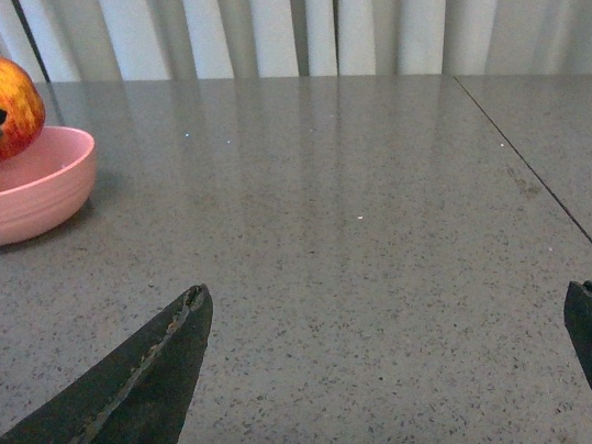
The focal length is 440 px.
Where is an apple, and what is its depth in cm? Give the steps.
Location: (12, 108)
Endpoints: (17, 64), (17, 154)
Apparent size = 154 - 64 = 90 px
Actual size ≈ 6.9 cm
Distance = focal length × actual size / apparent size = 440 × 6.9 / 90 = 33.7 cm
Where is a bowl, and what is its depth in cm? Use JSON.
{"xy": [37, 196], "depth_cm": 29.2}
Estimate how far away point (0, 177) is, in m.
0.37
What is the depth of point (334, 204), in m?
0.37
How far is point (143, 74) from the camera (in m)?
0.72
